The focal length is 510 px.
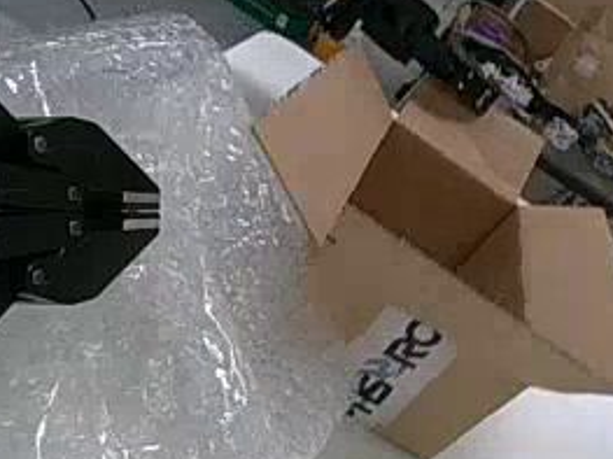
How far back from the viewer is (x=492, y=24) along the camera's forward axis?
2.747m

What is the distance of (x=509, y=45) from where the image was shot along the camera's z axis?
2.779m

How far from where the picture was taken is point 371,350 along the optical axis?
0.279 meters

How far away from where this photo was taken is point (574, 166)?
1283mm

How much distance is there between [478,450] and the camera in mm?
357

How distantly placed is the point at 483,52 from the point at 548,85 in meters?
0.311

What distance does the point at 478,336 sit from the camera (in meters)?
0.236

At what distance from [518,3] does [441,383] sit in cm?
319.3

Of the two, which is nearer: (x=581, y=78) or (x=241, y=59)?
(x=241, y=59)

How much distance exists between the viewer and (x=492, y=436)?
37.4cm

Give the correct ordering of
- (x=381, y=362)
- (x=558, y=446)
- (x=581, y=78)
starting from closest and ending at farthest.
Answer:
(x=381, y=362), (x=558, y=446), (x=581, y=78)

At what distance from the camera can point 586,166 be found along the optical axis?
1.342m

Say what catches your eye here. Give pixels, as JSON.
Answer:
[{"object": "bubble wrap", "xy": [222, 315]}]

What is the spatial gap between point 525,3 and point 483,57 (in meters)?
1.702

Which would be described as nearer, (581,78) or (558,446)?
(558,446)

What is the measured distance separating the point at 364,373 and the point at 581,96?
5.459 ft

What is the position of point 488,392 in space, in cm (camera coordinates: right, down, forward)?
(9.9, 8.9, 26.9)

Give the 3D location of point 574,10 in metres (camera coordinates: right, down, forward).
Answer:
(1.567, -1.284, 2.747)
